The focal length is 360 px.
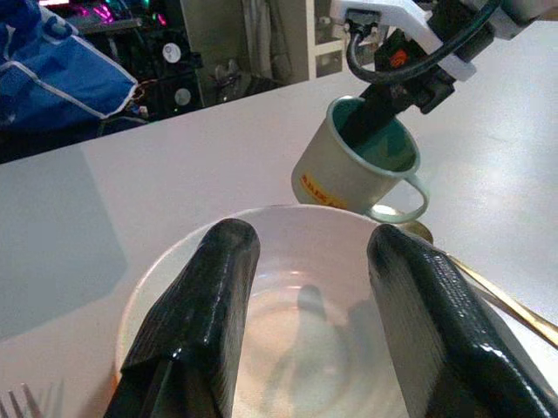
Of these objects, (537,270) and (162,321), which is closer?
(162,321)

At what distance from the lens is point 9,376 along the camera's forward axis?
21.9 centimetres

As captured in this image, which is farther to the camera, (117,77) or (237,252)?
(117,77)

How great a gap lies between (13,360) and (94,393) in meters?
0.071

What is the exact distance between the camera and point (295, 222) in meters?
0.228

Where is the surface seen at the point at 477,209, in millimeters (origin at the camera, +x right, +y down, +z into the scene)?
(175, 0, 319)

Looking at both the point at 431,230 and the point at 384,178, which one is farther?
the point at 431,230

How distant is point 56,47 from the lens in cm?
63.4

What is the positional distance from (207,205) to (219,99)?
0.586 m

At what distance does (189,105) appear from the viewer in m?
0.968

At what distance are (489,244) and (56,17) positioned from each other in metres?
0.824

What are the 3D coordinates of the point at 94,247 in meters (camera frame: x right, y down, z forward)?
(-0.173, 0.035, 0.323)

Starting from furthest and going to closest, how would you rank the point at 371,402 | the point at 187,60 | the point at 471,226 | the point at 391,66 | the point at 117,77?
the point at 187,60
the point at 117,77
the point at 471,226
the point at 391,66
the point at 371,402

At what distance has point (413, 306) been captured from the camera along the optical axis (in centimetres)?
7.0

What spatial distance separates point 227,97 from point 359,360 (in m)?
0.796

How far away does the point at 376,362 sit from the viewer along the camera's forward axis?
0.591 feet

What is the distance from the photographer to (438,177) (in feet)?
1.219

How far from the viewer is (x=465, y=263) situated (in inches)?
10.43

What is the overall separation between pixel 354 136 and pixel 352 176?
5.0 cm

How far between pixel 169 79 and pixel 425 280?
38.37 inches

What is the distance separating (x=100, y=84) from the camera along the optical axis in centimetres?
67.2

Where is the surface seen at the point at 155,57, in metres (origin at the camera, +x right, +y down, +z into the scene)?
(-0.324, -0.386, 0.892)

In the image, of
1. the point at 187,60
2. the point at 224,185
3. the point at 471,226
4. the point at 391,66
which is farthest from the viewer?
the point at 187,60
